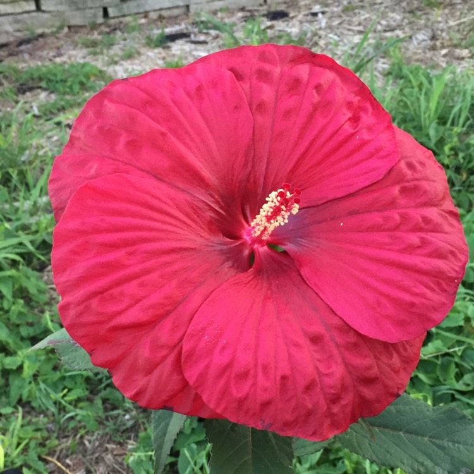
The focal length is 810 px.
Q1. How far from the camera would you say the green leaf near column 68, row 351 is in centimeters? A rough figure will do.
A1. 54

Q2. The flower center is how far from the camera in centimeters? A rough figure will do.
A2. 44

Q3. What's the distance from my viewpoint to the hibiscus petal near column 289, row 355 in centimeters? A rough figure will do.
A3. 39

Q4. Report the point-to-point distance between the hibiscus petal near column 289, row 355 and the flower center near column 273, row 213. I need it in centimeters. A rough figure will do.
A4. 9

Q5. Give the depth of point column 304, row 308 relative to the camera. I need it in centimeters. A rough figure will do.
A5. 40

